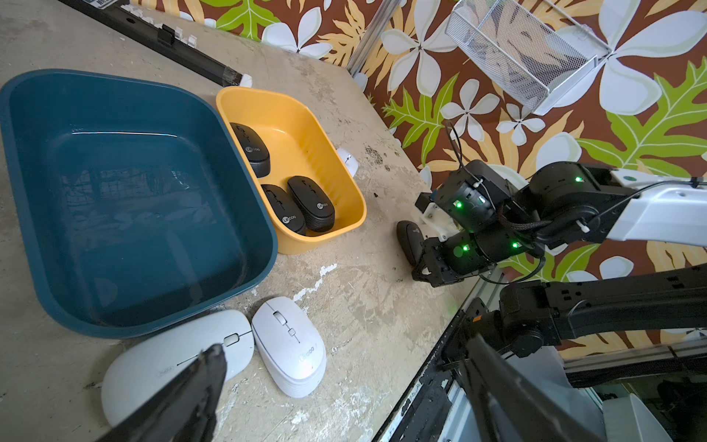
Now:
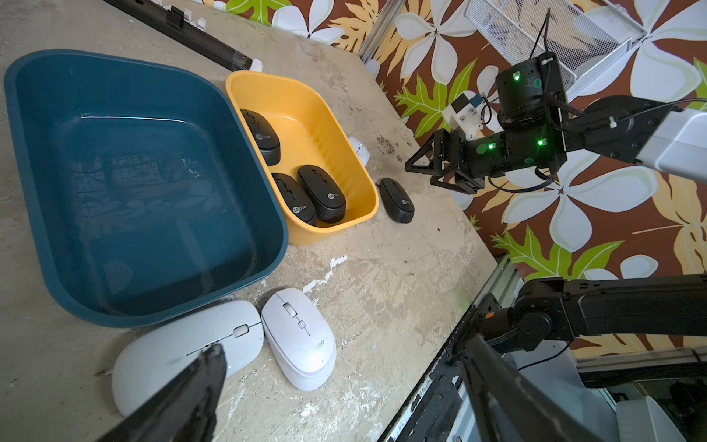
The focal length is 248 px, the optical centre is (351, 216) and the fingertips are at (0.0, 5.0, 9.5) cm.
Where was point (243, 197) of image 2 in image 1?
[233, 209]
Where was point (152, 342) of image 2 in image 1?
[142, 353]
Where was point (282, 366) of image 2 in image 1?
[273, 374]
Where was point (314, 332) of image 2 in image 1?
[304, 340]
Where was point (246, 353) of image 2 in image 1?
[237, 362]
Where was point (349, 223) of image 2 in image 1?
[338, 232]
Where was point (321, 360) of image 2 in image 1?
[311, 367]
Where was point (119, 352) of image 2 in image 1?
[109, 365]
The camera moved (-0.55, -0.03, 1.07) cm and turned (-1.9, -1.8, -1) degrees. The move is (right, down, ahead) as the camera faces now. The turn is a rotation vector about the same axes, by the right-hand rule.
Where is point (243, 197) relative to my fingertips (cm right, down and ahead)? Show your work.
Match in image 1: (233, 209)
Lens distortion: small
With the camera's turn undone = (233, 209) rotated by (1.9, 1.8, 1) degrees = (242, 199)
Parallax in y = 199 - 197 = 2 px, too small to triangulate
Estimated depth ≈ 29.6 cm
Right of the camera ≈ -12.8 cm
Down from the camera ≈ -2.1 cm
From the fingertips = (right, down, depth) - fingertips = (-12.8, -2.1, 29.6) - (0.0, 5.0, 9.5) = (-12.8, -7.1, 20.1) cm
Between the fingers? no
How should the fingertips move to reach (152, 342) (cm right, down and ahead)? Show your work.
Match in image 1: (142, 353)
Lens distortion: small
With the camera's turn undone = (142, 353) rotated by (1.9, 1.8, 1) degrees = (156, 336)
Parallax in y = 336 - 342 = -6 px, too small to triangulate
Estimated depth ≈ 18.8 cm
Right of the camera ≈ -15.1 cm
Down from the camera ≈ 9.0 cm
From the fingertips = (right, down, depth) - fingertips = (-15.1, 9.0, 18.8) - (0.0, 5.0, 9.5) = (-15.1, 4.0, 9.3) cm
Between the fingers? no
